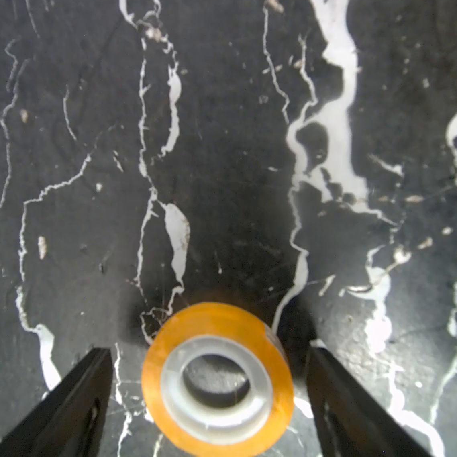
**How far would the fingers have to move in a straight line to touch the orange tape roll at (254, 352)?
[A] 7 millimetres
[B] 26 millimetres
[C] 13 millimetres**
B

